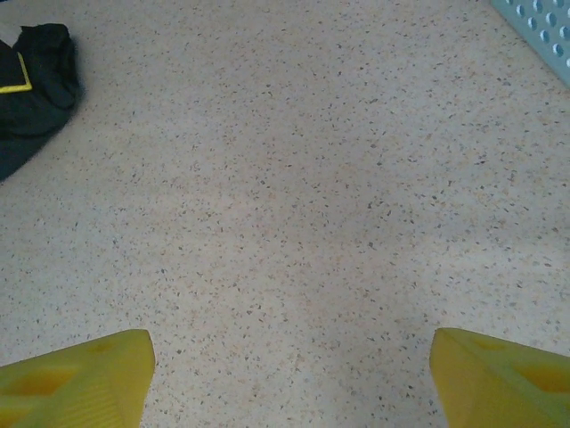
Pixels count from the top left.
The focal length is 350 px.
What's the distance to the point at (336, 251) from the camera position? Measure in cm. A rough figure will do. Depth: 27 centimetres.
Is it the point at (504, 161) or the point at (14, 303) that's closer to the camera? The point at (504, 161) is nearer the lens.
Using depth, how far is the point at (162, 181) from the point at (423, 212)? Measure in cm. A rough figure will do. It's about 25 centimetres.
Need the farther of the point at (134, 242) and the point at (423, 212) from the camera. The point at (134, 242) is the more distant one.
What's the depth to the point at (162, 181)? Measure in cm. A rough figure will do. I'd say 36 centimetres.
